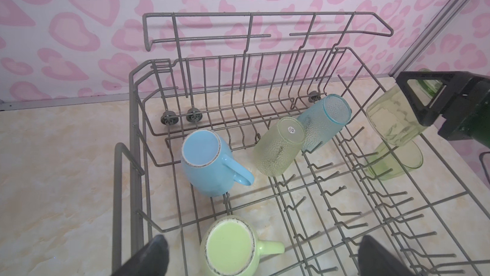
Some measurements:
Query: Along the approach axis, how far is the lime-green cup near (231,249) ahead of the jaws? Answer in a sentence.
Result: The forward offset of the lime-green cup near (231,249) from the gripper's fingertips along the gripper's pointing direction is 84mm.
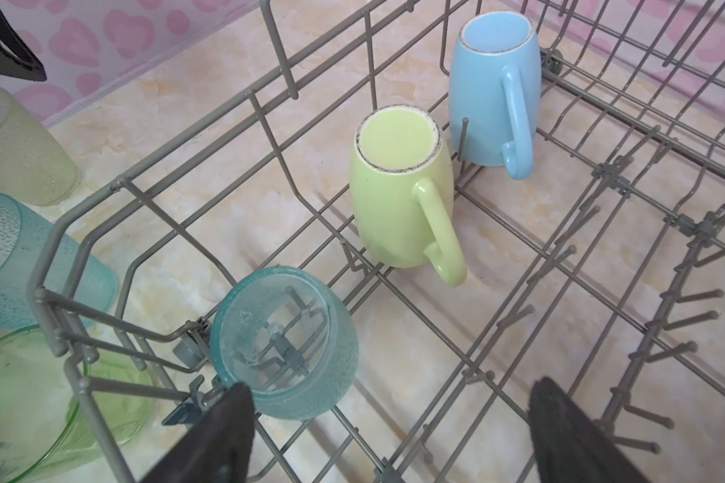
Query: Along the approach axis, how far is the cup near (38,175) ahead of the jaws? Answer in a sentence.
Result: The forward offset of the cup near (38,175) from the gripper's fingertips along the gripper's pointing direction is 261mm.
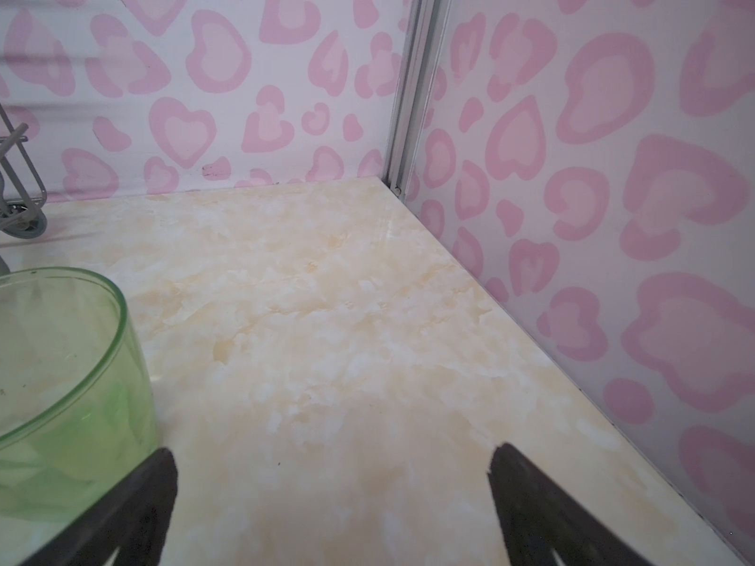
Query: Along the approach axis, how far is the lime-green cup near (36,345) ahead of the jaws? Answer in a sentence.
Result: The forward offset of the lime-green cup near (36,345) from the gripper's fingertips along the gripper's pointing direction is 67mm.
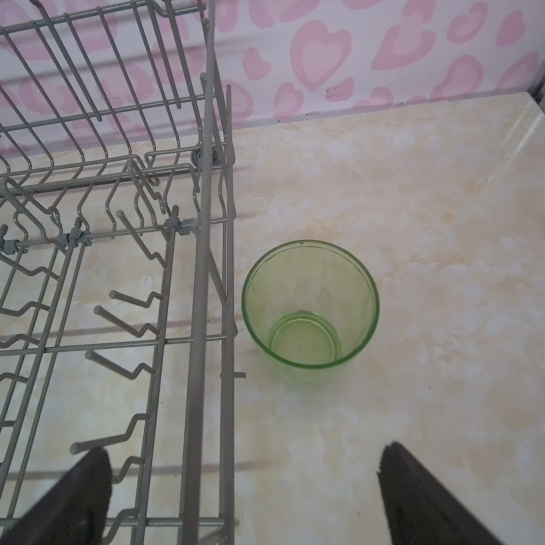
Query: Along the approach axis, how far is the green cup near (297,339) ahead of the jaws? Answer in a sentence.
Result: The forward offset of the green cup near (297,339) from the gripper's fingertips along the gripper's pointing direction is 167mm.
